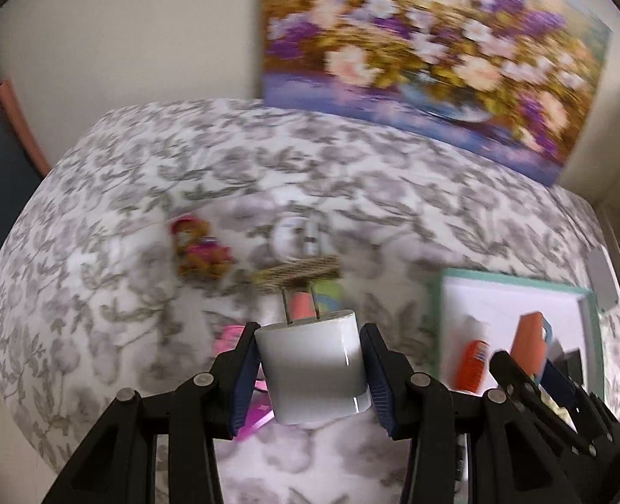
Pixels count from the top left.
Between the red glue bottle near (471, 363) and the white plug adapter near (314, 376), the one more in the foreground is the white plug adapter.
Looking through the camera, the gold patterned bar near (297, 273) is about twenty-four centimetres away.
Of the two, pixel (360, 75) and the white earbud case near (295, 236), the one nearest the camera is the white earbud case near (295, 236).
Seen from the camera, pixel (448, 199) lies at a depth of thirty-two centimetres.
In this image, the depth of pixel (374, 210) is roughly thirty-one centimetres.
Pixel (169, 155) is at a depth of thirty-seven centimetres.
